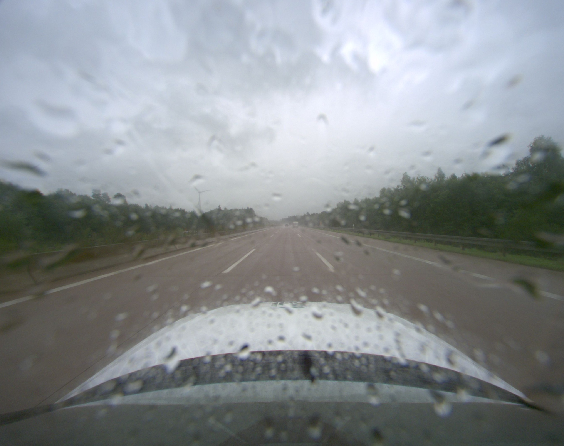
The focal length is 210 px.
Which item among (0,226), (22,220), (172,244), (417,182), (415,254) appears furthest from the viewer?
(417,182)

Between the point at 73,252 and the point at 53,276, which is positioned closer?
the point at 53,276

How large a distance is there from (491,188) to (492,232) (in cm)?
838

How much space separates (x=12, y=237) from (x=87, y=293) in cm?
4177

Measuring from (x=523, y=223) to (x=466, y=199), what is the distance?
8906 mm

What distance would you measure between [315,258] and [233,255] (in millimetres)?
3865

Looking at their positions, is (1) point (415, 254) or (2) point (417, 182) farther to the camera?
(2) point (417, 182)

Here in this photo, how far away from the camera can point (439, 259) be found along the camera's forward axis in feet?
26.5

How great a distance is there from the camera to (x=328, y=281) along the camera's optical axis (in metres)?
5.44

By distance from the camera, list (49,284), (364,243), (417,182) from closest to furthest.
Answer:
(49,284) < (364,243) < (417,182)

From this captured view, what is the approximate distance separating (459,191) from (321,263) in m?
37.3

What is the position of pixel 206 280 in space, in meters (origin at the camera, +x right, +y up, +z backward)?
(-2.15, -1.57, -5.70)

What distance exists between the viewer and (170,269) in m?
7.14

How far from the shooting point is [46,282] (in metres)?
5.72

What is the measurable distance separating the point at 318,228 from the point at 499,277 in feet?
179

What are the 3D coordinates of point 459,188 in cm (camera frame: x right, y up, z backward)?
(2679, 511, -3253)

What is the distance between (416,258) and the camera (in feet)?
28.4

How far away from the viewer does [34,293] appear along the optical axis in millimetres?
4814

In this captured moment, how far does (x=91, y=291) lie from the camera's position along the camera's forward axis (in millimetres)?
4867

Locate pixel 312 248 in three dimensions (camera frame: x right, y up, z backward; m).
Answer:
(1.59, -1.56, -12.66)

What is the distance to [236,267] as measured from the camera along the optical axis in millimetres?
7259

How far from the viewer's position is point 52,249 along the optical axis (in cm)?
665
